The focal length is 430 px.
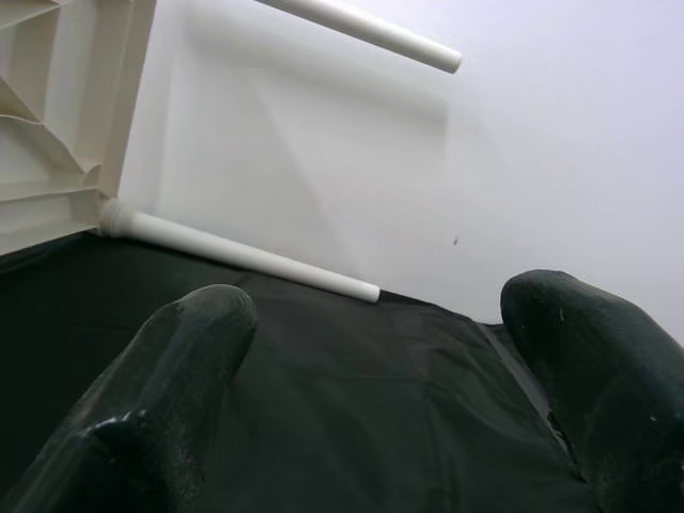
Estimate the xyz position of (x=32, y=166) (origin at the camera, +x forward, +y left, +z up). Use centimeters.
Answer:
(39.7, 28.5, 7.9)

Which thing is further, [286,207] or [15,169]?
[286,207]

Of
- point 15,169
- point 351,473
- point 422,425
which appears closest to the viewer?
point 351,473

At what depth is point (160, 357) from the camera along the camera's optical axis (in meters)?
0.06

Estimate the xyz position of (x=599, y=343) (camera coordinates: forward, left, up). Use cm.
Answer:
(7.0, -4.2, -1.5)

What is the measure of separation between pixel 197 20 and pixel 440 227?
434 millimetres

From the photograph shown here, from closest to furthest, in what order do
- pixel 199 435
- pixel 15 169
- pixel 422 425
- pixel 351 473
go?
1. pixel 199 435
2. pixel 351 473
3. pixel 422 425
4. pixel 15 169

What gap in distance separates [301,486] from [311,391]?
0.09m

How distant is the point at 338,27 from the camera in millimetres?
539

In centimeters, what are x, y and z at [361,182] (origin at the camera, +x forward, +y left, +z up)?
(60.9, -2.8, 9.7)

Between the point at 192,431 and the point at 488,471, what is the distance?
0.27m

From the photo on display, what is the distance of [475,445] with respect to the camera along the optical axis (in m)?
0.30

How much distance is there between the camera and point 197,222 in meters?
0.62

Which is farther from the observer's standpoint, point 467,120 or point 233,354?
point 467,120

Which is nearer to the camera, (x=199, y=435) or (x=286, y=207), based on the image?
(x=199, y=435)

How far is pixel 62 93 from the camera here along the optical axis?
1.332ft

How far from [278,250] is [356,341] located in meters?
0.25

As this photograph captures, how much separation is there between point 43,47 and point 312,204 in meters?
0.34

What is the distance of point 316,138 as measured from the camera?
0.60 meters

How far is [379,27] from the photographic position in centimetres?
53.2

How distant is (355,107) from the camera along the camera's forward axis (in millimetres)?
587

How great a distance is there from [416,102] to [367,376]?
1.288 ft

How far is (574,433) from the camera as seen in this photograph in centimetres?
7.4
